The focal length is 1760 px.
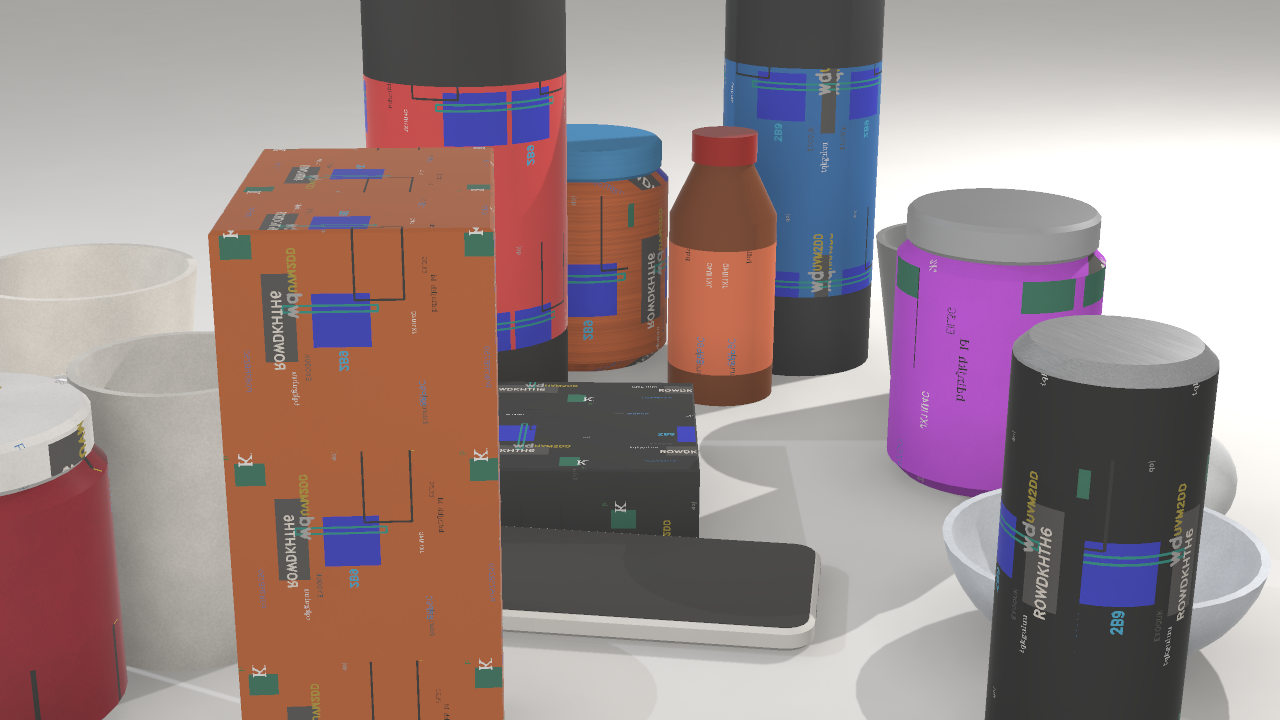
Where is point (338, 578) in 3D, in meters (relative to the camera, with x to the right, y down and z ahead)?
(-0.073, 0.053, 0.427)

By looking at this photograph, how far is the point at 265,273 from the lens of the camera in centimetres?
40.3

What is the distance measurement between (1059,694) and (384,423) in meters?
0.196

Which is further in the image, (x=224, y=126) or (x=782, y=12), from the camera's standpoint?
(x=224, y=126)

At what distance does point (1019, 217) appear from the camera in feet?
2.276

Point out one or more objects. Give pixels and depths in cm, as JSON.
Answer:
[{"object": "bottle", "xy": [722, 272], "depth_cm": 79.8}, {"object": "phone", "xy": [659, 588], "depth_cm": 61.0}]

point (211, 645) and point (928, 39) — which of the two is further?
point (928, 39)

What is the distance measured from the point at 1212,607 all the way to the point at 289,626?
0.283 m

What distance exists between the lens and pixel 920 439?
2.342ft

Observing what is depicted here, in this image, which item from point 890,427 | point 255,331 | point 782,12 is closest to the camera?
point 255,331

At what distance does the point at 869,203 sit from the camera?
0.854m

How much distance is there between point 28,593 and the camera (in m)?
0.494

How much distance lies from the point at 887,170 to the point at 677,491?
0.727 m

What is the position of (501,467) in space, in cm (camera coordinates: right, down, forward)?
(-5.2, 4.0, 66.1)

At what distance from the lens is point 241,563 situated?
424 mm

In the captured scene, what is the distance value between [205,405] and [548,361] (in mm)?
257

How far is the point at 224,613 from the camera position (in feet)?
1.855

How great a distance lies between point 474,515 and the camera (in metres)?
0.425
